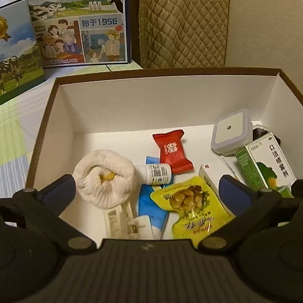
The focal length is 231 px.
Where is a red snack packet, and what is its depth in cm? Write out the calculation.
Location: (171, 152)
Opposite edges: (167, 132), (179, 174)
Apparent size = √((179 - 167)² + (174 - 132)²) = 44 px
Physical size ≈ 6.5 cm
Distance = focal length · physical size / apparent size = 231 · 6.5 / 44 = 34.1 cm
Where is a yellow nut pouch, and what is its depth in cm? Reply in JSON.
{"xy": [191, 202], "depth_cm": 27.3}
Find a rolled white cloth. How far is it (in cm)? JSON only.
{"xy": [104, 182], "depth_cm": 25.0}
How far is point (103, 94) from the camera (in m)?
0.322
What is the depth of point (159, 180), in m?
0.287
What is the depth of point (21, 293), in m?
0.036
